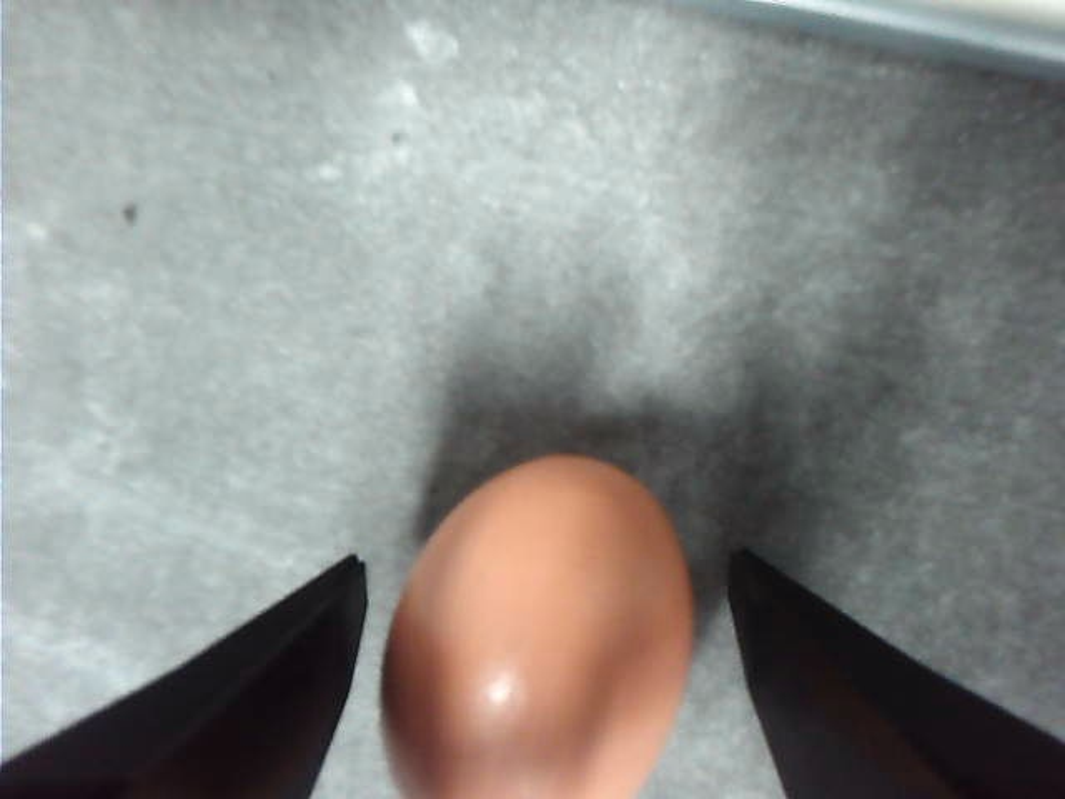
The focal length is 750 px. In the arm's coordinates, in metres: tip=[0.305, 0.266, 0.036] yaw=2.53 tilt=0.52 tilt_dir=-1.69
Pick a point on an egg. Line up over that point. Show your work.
Egg: at (538, 653)
Spot straight below the gripper: (551, 577)
Error right in the image ≈ 0.006 m
Error up in the image ≈ -0.005 m
Image right, in the arm's axes = (cos(yaw), sin(yaw)) = (cos(2.53), sin(2.53)) = (-0.819, 0.574)
Image up, in the arm's axes = (-sin(yaw), cos(yaw)) = (-0.574, -0.819)
Move = error right · image right + error up · image up = 0.006 · (-0.819, 0.574) + (-0.005) · (-0.574, -0.819) = (-0.002, 0.008) m
New position = tip + move = (0.305, 0.266) + (-0.002, 0.008) = (0.303, 0.274) m
Distance to move = √((-0.002)² + 0.008²) = 0.008 m
Lined up before moving (within 0.02 m)? 0.008 < 0.02, so yes
